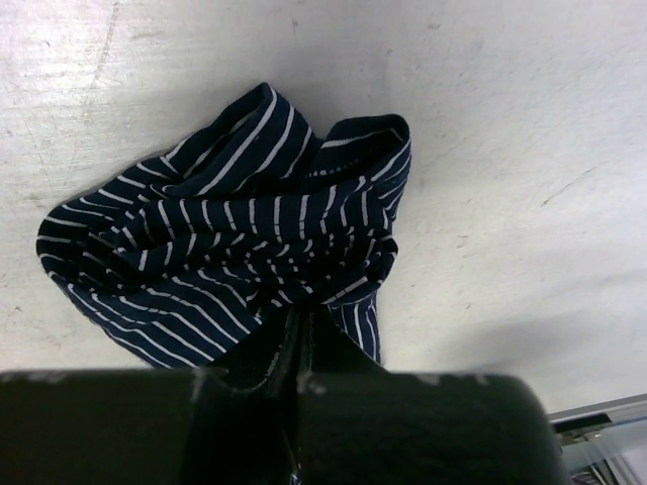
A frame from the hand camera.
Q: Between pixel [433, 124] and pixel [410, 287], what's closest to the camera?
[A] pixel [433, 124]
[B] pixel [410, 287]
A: [A] pixel [433, 124]
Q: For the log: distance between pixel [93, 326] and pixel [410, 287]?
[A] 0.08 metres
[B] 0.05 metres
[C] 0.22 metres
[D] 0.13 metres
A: [D] 0.13 metres
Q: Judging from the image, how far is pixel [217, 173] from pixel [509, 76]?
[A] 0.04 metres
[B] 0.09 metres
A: [B] 0.09 metres
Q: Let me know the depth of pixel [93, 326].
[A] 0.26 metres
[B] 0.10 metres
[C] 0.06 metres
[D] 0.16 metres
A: [D] 0.16 metres
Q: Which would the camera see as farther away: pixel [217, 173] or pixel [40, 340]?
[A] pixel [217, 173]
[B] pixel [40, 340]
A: [B] pixel [40, 340]
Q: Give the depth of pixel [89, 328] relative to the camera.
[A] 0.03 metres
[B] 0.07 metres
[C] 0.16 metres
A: [C] 0.16 metres
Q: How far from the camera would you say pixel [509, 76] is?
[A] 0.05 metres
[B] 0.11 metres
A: [B] 0.11 metres
